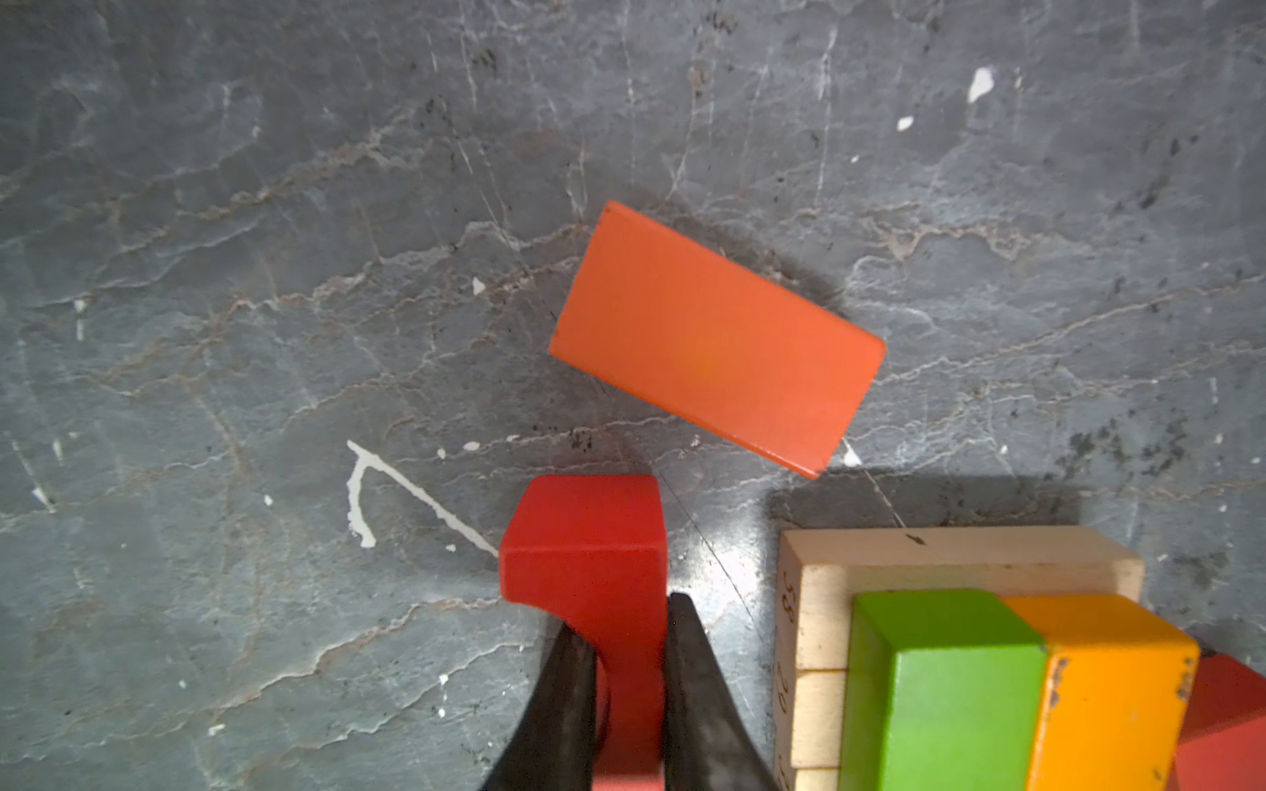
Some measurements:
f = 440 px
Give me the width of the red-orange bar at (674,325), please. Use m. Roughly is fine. Close to 0.03 meters.
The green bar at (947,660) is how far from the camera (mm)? Around 82 millimeters.
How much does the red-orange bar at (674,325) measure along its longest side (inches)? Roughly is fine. It's 2 inches long.
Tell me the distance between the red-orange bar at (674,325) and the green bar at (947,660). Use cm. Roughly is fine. Best guess: 8 centimeters.
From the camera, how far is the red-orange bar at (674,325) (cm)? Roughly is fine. Approximately 8 centimeters.
